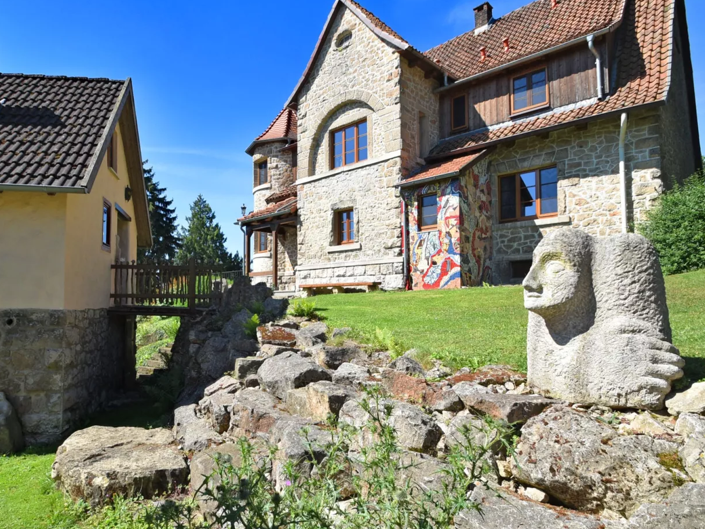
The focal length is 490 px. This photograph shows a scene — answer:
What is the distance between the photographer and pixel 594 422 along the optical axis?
3.54 m

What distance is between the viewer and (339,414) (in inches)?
199

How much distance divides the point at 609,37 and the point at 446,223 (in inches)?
276

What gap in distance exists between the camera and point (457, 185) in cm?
1478

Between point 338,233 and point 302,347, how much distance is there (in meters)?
10.8

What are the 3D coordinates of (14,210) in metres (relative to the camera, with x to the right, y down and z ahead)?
(-6.59, -1.06, 9.16)

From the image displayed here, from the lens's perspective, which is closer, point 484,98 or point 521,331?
point 521,331

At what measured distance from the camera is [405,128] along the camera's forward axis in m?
16.4

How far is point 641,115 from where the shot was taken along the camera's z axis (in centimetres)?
1367

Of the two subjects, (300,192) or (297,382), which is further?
(300,192)

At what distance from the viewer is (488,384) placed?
476 cm

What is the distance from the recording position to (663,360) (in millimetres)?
3699

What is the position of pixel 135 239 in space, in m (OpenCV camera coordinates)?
(-7.16, -0.84, 15.76)

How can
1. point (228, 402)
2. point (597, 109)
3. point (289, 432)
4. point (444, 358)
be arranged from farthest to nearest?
point (597, 109), point (228, 402), point (444, 358), point (289, 432)

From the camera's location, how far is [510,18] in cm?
1886

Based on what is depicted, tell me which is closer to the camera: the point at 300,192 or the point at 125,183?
the point at 125,183

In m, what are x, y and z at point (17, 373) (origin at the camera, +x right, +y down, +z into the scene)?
(-6.37, 2.07, 8.94)

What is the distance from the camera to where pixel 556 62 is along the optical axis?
15.3m

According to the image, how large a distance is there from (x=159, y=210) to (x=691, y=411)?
43.2 meters

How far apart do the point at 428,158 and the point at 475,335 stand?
11.0m

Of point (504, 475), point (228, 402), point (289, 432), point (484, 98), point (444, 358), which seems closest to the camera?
point (504, 475)

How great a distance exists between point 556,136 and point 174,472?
13733mm

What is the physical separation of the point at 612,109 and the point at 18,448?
51.3ft
